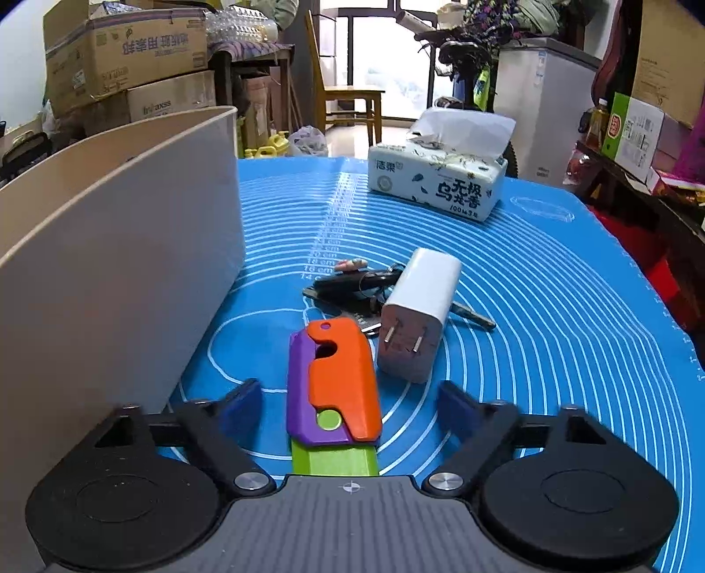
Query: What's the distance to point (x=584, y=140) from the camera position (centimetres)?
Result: Maybe 83.7 centimetres.
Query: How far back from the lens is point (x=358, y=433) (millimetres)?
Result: The camera is 126 millimetres from point (x=358, y=433).
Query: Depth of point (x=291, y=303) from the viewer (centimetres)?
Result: It's 21.4 centimetres away.
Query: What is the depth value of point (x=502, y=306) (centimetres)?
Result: Somewhere near 21.3 centimetres.
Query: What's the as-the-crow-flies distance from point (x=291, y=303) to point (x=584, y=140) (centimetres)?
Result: Straight line: 122.2 centimetres.
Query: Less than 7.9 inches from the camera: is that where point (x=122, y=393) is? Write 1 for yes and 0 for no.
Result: 1
